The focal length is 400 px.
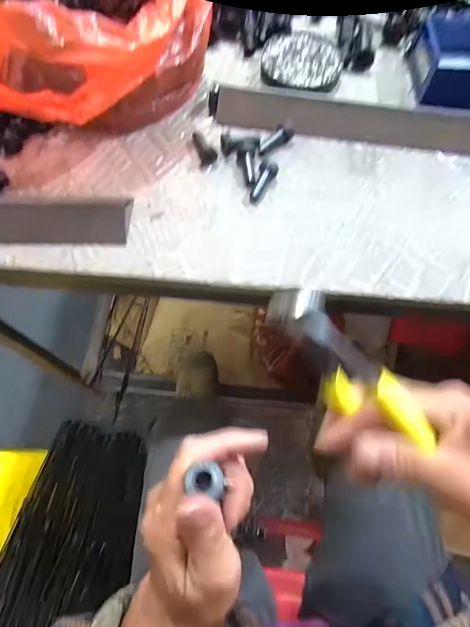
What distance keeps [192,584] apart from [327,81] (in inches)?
18.07

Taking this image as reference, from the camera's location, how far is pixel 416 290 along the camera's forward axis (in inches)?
13.34

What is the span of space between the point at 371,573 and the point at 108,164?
1.734ft

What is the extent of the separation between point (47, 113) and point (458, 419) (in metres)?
0.364

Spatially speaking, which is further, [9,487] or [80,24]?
[9,487]

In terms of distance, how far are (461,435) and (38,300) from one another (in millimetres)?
1002

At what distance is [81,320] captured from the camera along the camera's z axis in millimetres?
1082

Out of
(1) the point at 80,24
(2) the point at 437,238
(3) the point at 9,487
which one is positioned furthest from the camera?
(3) the point at 9,487

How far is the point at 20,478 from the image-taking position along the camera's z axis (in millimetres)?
982

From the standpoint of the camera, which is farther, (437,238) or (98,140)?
(98,140)

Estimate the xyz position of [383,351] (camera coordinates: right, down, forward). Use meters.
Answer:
(0.414, 0.105, 1.126)

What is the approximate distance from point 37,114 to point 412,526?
55.4 centimetres

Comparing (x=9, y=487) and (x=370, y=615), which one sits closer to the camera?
(x=370, y=615)

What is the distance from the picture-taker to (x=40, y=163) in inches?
15.15

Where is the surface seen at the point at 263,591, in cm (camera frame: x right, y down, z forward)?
(3.1, 31.0, 44.9)

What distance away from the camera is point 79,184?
375 mm

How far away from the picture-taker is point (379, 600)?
445 millimetres

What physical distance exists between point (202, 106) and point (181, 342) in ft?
2.222

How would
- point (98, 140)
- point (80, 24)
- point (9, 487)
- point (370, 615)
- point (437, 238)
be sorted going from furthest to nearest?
point (9, 487)
point (370, 615)
point (98, 140)
point (437, 238)
point (80, 24)

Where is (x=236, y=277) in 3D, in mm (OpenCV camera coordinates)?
(1, -30, 340)

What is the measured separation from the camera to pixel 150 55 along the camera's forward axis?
32.4 cm

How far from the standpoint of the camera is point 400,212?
37.2 cm

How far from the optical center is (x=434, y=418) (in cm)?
21.9
